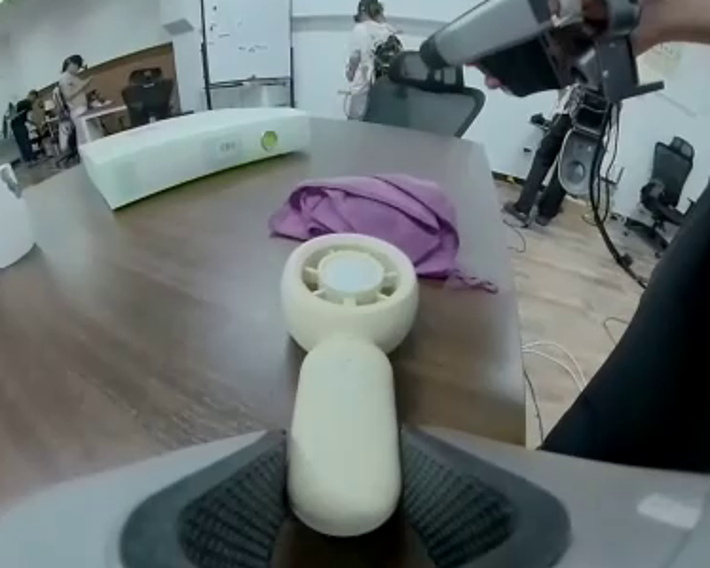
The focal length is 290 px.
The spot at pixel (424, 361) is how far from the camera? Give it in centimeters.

15.6 centimeters

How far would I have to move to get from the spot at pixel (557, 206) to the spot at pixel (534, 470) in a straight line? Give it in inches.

112.6 inches

